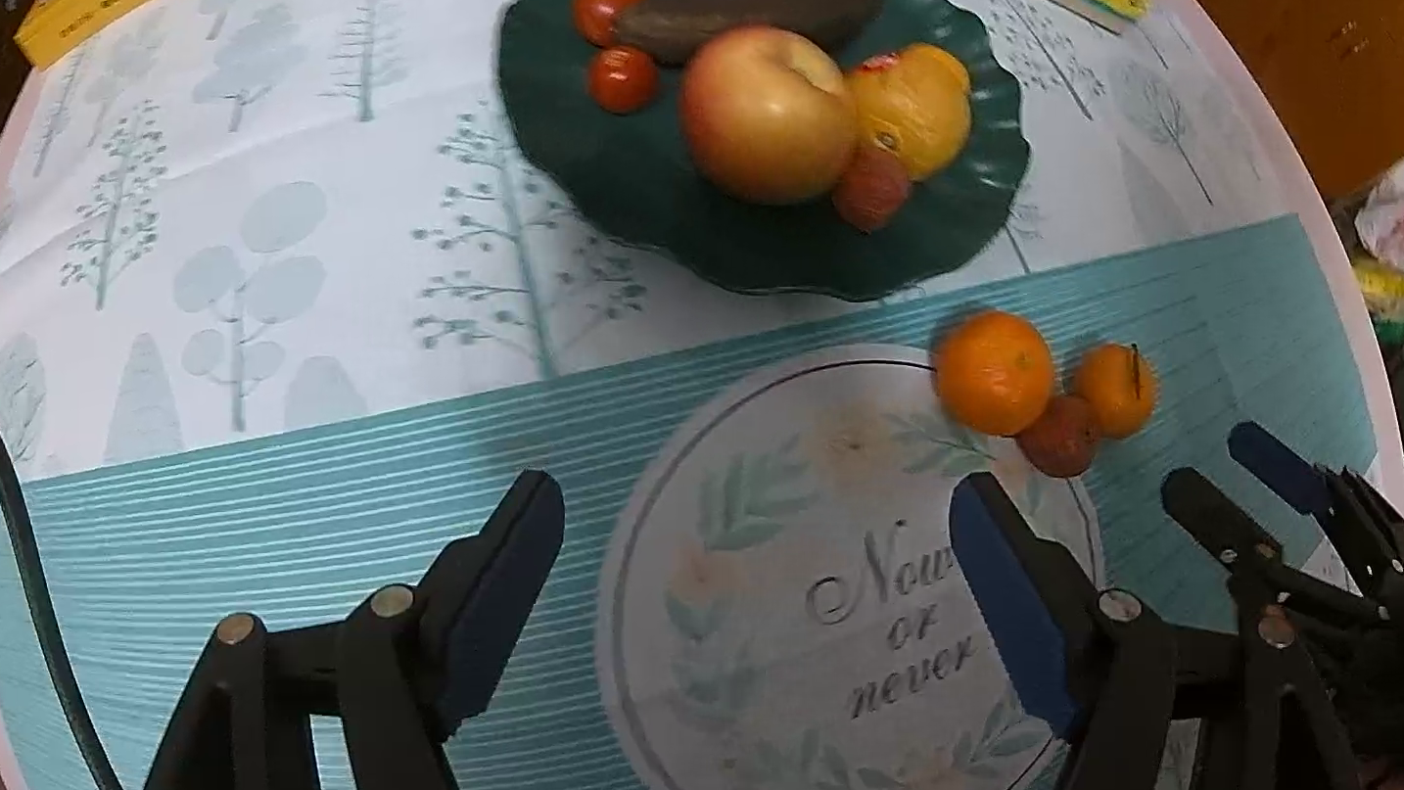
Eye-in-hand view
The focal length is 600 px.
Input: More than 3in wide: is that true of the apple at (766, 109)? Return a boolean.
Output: false
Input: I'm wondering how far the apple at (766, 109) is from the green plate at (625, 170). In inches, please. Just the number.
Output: 2.5
